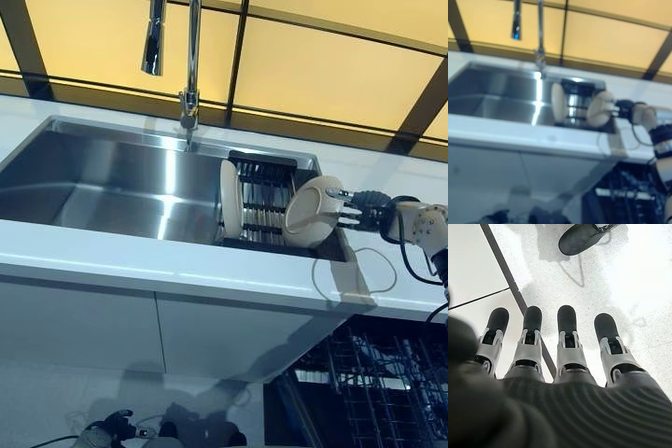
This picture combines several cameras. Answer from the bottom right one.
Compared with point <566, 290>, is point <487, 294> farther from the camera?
No

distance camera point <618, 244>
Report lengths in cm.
51.1

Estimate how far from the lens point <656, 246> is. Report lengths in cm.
50.1

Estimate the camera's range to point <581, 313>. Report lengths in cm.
58.7

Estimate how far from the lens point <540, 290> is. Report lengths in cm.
58.1

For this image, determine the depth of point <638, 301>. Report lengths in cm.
55.4

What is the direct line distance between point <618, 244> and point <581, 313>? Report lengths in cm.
19.5

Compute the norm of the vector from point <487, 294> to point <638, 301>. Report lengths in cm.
37.7

